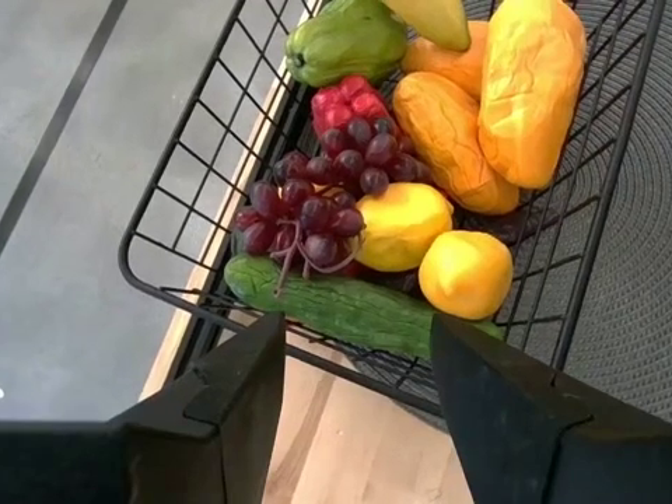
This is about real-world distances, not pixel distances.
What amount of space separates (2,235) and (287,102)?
5.242 ft

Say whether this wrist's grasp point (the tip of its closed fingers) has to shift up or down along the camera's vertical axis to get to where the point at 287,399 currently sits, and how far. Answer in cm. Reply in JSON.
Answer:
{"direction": "down", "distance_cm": 8.7}

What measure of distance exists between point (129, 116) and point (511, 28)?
154.0 cm

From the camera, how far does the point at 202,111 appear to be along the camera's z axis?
1.456 meters

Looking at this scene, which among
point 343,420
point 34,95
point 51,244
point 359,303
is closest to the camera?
point 359,303

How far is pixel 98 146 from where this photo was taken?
5.008 feet

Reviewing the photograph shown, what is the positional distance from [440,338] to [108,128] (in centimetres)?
170.9

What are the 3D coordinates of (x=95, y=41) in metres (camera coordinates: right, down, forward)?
(-0.896, -0.786, 1.661)

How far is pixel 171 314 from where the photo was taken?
4.295 feet

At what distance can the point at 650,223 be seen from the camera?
12.08 inches

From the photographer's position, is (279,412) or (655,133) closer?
(279,412)

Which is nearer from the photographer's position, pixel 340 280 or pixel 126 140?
pixel 340 280

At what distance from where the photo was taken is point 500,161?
0.273m

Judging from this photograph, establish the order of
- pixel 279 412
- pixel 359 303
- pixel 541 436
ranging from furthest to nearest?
pixel 359 303
pixel 279 412
pixel 541 436

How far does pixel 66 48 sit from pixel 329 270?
1924mm

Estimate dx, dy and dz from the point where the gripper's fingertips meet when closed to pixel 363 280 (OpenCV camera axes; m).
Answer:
(0.009, -0.002, 0.170)

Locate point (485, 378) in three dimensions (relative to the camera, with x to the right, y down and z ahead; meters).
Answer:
(0.026, 0.022, 0.079)

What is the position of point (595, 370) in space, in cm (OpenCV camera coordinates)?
(16.5, 7.5, 29.0)

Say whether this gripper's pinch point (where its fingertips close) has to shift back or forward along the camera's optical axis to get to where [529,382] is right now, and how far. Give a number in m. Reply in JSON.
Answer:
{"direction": "back", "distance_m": 0.039}

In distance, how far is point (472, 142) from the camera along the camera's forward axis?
292mm

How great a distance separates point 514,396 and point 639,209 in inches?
11.99

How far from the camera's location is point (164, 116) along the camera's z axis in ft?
4.905

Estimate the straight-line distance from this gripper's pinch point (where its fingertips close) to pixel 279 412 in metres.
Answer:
0.028

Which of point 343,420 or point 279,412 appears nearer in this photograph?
point 279,412

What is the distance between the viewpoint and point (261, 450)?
0.082 meters

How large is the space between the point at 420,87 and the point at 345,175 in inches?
3.38

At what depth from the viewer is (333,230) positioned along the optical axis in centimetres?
25.2
